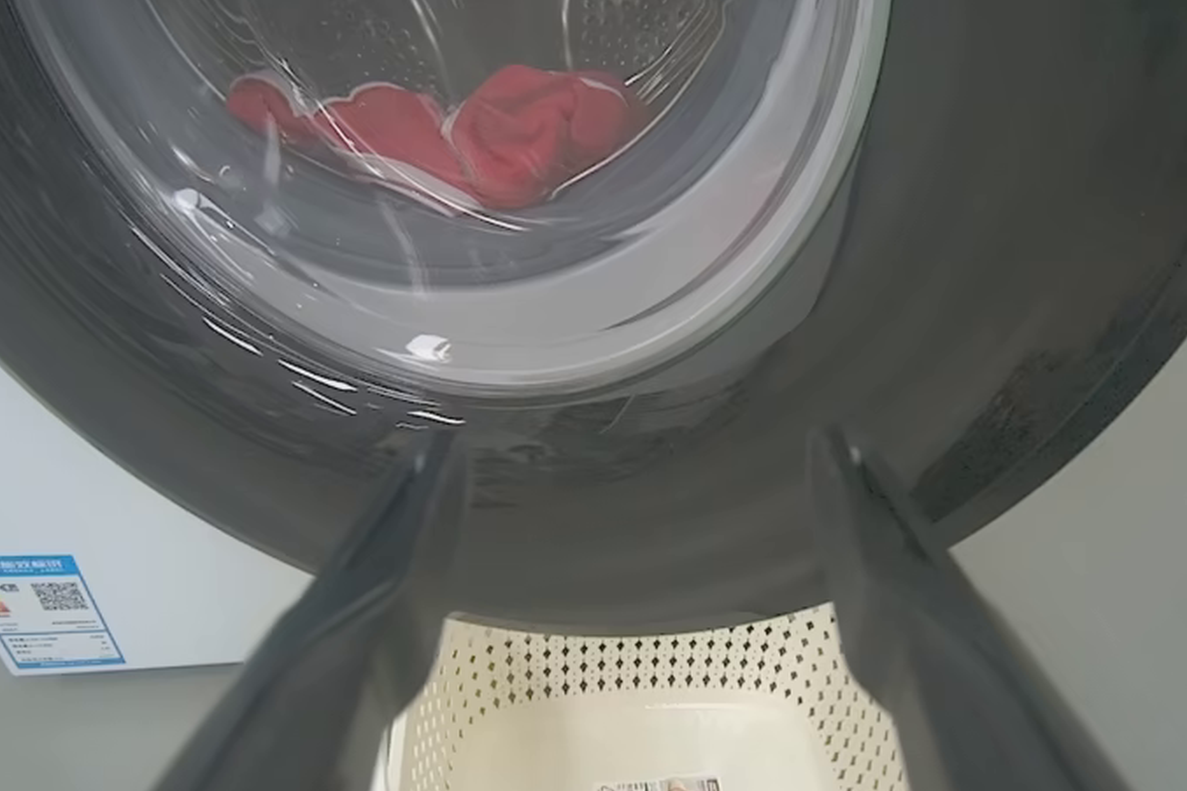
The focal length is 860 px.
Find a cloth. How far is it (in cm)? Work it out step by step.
Pixel: (491, 153)
Opposite edges: (291, 145), (635, 134)
Apparent size = √((635 - 291)² + (145 - 134)²) = 344 px
Actual size ≈ 18.4 cm
Depth = focal length × actual size / apparent size = 860 × 18.4 / 344 = 46.0 cm
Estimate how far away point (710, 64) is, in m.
0.411
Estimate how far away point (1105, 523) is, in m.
0.790
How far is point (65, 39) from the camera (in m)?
0.339
